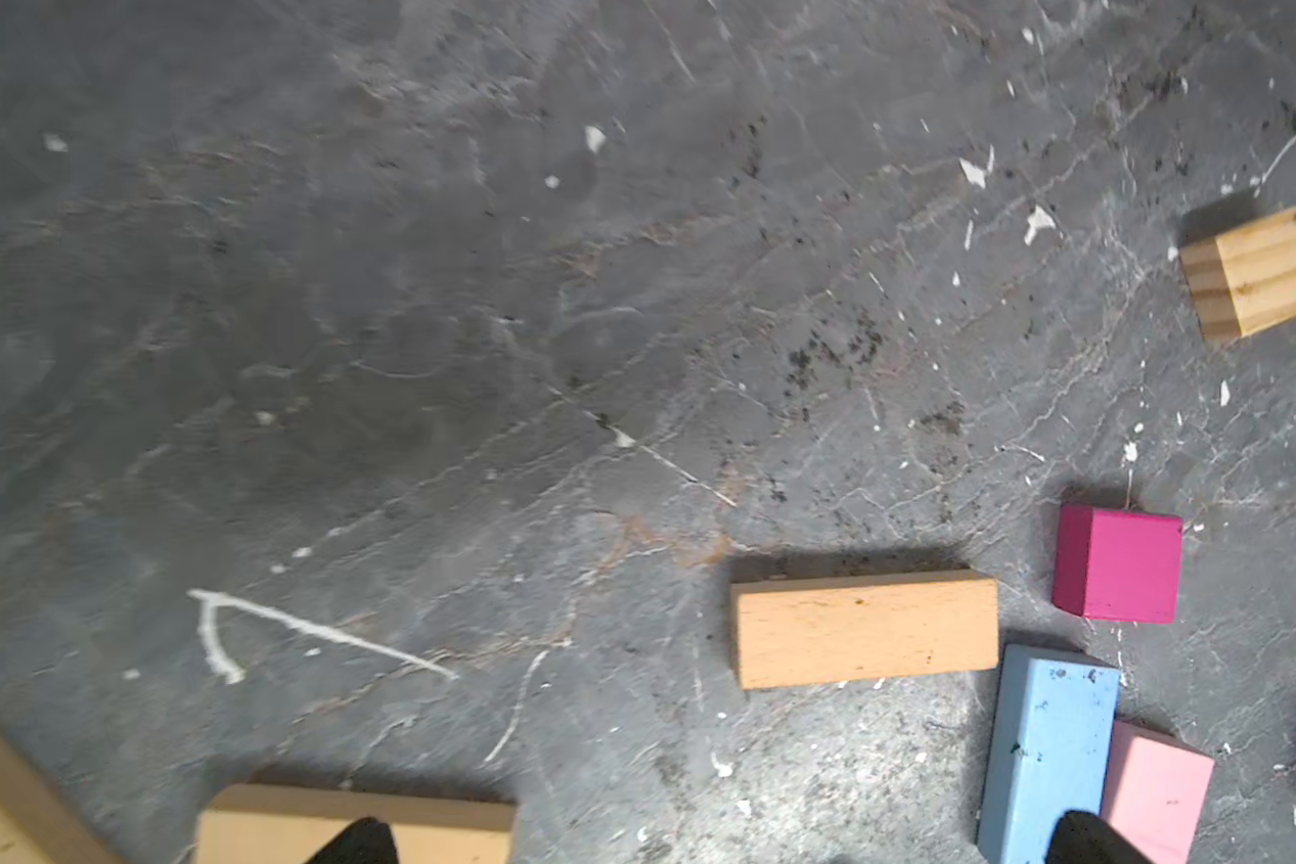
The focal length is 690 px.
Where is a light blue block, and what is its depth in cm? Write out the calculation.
Location: (1057, 688)
Edge pixels: (989, 757), (1104, 774)
Size in pixels = √((1104 − 989)² + (774 − 757)²) = 116 px
Actual size ≈ 3.2 cm
Depth = focal length × actual size / size in pixels = 690 × 3.2 / 116 = 19.0 cm
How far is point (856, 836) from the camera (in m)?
0.21
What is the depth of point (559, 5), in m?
0.19
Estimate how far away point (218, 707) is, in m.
0.18
